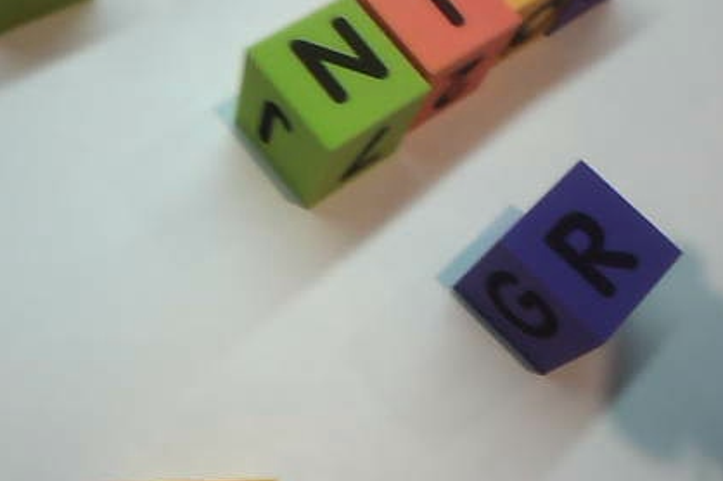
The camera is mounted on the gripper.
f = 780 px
Someone meant to say 'the left one' of the blue block at pixel (564, 277) and the green block at pixel (331, 92), as the camera sees them, but said 'the right one' by mistake. Which did they intend, the green block at pixel (331, 92) or the blue block at pixel (564, 277)? the green block
One statement says the blue block at pixel (564, 277) is right of the image centre; another says it is left. Which should be accepted, the second or the first? the first
